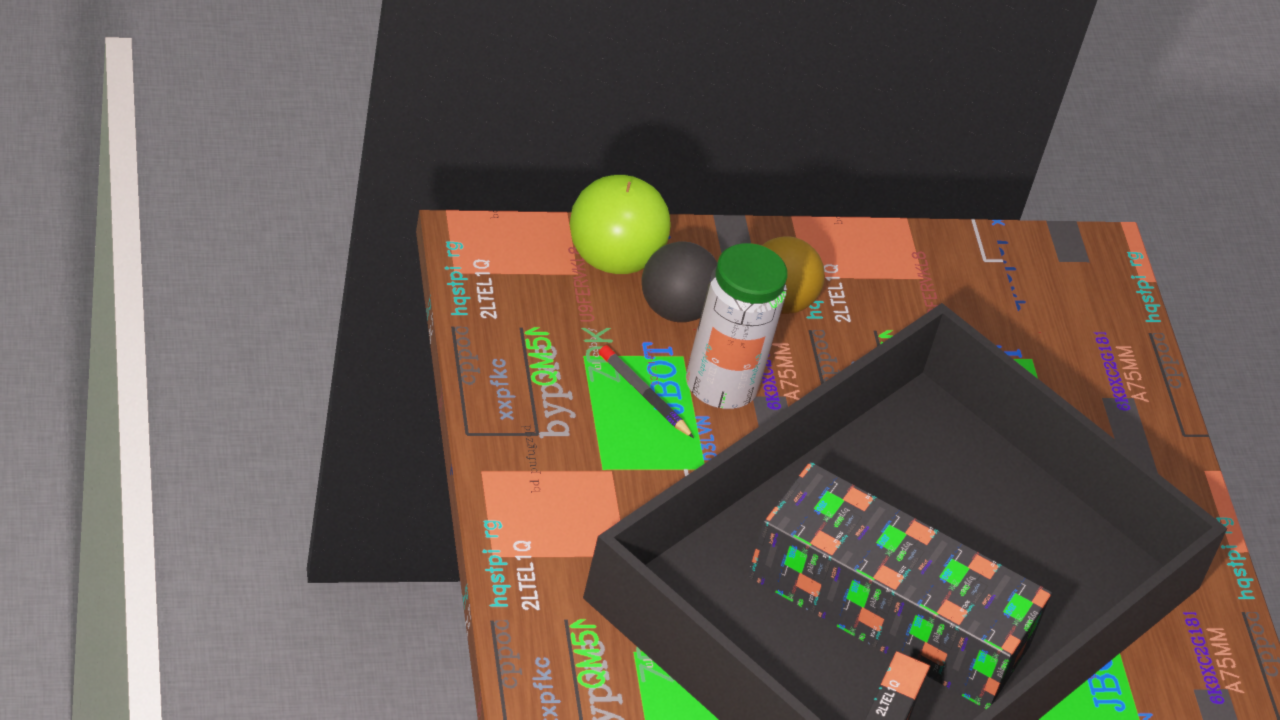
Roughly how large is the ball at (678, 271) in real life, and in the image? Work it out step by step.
Physical size ≈ 6.5 cm
Opposite edges: (664, 318), (688, 242)
Size in pixels = √((688 - 664)² + (318 - 242)²) = 80 px
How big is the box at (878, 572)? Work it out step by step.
Physical size ≈ 21.8 cm
Opposite edges: (770, 513), (1024, 653)
Size in pixels = √((1024 - 770)² + (653 - 513)²) = 290 px
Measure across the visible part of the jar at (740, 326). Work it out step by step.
Physical size ≈ 5.8 cm
Opposite edges: (701, 316), (773, 335)
Size in pixels = √((773 - 701)² + (335 - 316)²) = 74 px
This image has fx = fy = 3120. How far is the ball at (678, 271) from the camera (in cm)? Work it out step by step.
Distance from the camera = focal length × physical size / size in pixels = 3120 × 6.5 / 80 = 253.5 cm
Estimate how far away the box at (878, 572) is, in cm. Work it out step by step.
Distance from the camera = focal length × physical size / size in pixels = 3120 × 21.8 / 290 = 234.5 cm
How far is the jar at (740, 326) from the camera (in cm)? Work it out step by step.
Distance from the camera = focal length × physical size / size in pixels = 3120 × 5.8 / 74 = 244.5 cm
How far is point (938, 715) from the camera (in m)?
2.343
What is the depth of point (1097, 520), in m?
2.504
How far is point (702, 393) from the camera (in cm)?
251.3
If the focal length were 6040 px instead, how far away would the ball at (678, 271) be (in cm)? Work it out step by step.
Distance from the camera = focal length × physical size / size in pixels = 6040 × 6.5 / 80 = 490.8 cm
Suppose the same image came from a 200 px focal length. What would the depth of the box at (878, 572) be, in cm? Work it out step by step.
Distance from the camera = focal length × physical size / size in pixels = 200 × 21.8 / 290 = 15.0 cm
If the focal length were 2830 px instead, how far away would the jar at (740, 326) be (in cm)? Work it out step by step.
Distance from the camera = focal length × physical size / size in pixels = 2830 × 5.8 / 74 = 221.8 cm
